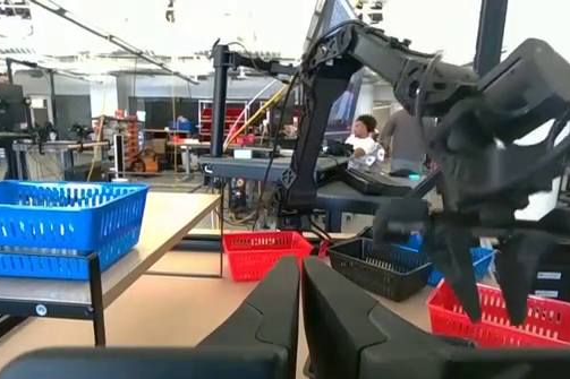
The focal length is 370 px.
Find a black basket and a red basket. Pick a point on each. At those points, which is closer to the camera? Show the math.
Black basket: pixel (385, 281), depth ≈ 57.9 cm
Red basket: pixel (255, 249), depth ≈ 69.0 cm
Depths: 57.9 < 69.0
Closer to the camera: black basket
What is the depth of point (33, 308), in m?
0.238
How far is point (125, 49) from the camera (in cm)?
393.8
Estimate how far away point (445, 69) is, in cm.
36.7
